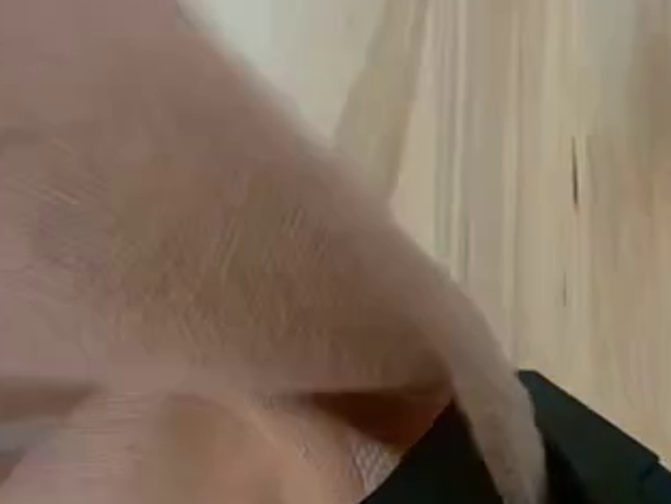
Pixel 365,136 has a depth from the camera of 192 millimetres.
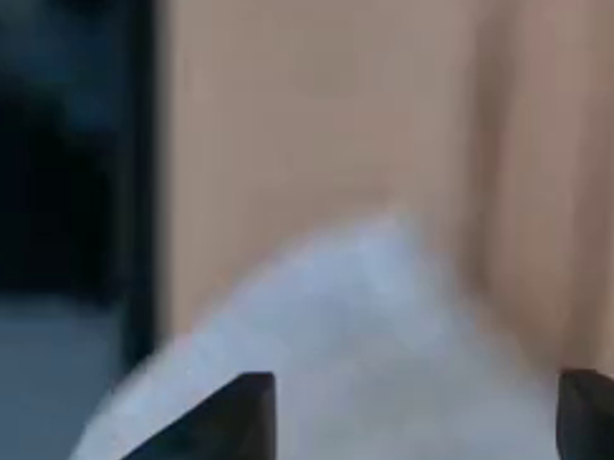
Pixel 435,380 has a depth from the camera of 231 millimetres.
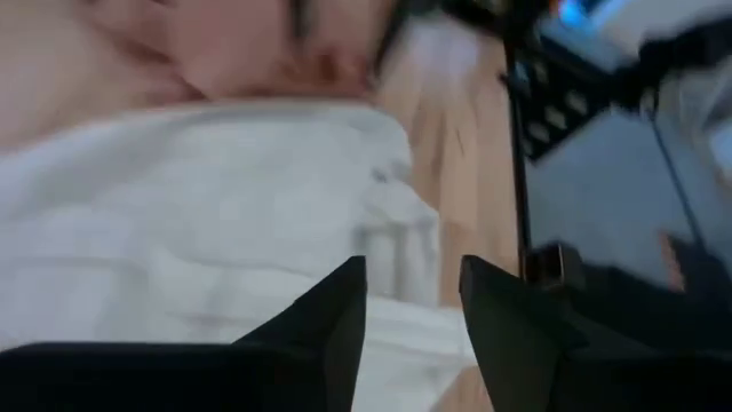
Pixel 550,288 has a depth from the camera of 332 millimetres.
